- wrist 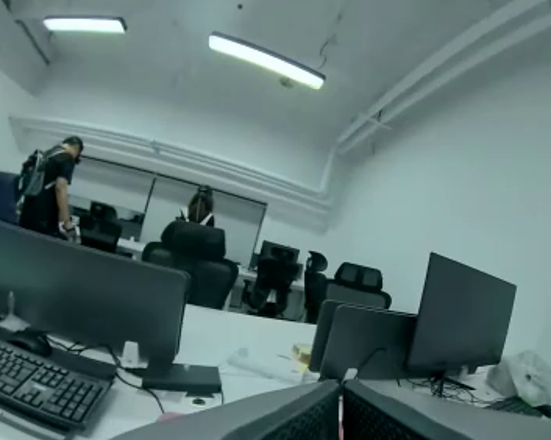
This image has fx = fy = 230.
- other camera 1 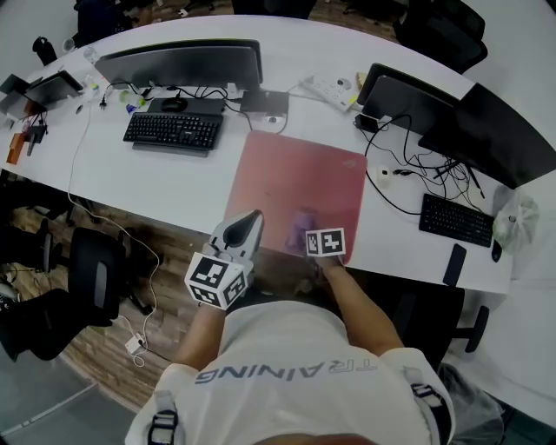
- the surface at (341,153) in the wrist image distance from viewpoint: 3.5 metres
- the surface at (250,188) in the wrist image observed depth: 3.6 metres
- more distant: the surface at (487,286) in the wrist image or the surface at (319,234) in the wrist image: the surface at (319,234) in the wrist image
